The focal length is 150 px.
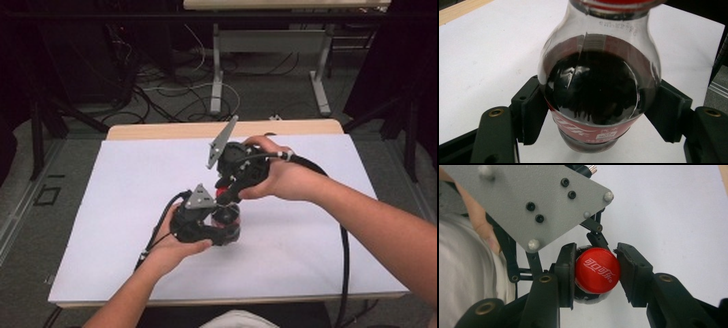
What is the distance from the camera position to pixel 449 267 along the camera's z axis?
0.825ft

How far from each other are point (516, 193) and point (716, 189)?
462mm

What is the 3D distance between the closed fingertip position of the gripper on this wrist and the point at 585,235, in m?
0.203

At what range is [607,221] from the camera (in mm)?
322

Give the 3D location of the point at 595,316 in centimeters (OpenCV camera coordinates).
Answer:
(2.3, 13.4, 28.3)

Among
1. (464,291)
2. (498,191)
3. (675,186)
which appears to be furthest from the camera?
(675,186)

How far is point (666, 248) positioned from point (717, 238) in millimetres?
121

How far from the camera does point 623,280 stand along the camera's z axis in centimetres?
8.9

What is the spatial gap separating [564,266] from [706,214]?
40.3cm

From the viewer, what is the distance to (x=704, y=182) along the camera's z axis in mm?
353

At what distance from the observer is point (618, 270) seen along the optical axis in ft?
0.298

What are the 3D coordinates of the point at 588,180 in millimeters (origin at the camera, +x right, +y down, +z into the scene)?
(3, -37, 82)

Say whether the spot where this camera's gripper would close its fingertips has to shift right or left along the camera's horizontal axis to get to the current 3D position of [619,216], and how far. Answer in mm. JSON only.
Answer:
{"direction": "right", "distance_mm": 70}

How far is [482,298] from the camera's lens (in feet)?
0.916

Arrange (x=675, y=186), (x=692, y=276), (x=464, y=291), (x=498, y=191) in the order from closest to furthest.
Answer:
(x=498, y=191) < (x=464, y=291) < (x=692, y=276) < (x=675, y=186)

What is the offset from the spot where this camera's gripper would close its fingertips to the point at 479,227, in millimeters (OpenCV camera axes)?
(-97, -23, 13)

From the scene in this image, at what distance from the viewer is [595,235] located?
0.541 feet

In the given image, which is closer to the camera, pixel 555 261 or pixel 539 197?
pixel 539 197

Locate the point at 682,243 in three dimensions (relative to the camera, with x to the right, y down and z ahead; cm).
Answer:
(21.5, -0.6, 32.0)

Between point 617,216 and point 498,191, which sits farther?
point 617,216

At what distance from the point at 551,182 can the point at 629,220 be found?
10.90 inches

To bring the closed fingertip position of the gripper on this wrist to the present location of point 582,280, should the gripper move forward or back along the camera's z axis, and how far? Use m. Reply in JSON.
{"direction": "back", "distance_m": 0.025}

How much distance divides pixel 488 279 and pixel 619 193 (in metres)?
0.334

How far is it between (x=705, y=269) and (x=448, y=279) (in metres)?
0.489

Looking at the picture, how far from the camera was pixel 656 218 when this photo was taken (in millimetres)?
329

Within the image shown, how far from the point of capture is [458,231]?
29.7 centimetres

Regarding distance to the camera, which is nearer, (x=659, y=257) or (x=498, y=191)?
(x=498, y=191)
